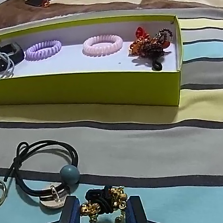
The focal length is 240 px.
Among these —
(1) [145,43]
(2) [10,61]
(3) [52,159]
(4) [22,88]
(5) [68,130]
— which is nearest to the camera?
(3) [52,159]

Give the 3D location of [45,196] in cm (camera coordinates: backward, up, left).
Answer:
(-14.3, -5.4, 4.2)

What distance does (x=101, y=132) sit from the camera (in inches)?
7.37

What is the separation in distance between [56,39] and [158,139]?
0.783 feet

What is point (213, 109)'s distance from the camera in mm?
187

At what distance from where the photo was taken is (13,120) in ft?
0.710

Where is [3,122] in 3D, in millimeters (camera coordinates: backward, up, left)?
(-218, -9, 104)

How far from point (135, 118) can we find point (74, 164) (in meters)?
0.062

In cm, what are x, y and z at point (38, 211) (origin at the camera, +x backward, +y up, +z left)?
(-13.9, -6.3, 4.7)

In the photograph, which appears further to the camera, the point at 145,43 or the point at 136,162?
the point at 145,43

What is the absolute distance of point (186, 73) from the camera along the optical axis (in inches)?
9.18

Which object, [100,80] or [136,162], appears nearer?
[136,162]

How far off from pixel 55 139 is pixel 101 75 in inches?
2.47

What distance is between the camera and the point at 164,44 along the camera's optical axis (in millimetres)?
259

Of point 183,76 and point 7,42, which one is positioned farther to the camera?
point 7,42

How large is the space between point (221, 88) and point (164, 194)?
0.121 meters

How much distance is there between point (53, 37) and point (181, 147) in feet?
0.850

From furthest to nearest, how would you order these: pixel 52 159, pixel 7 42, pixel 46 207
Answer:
1. pixel 7 42
2. pixel 52 159
3. pixel 46 207

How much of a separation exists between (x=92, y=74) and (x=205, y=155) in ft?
0.349

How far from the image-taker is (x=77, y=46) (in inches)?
12.74

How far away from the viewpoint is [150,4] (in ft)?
2.150

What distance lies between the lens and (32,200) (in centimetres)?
14.6

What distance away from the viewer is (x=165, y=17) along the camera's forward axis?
0.961 ft
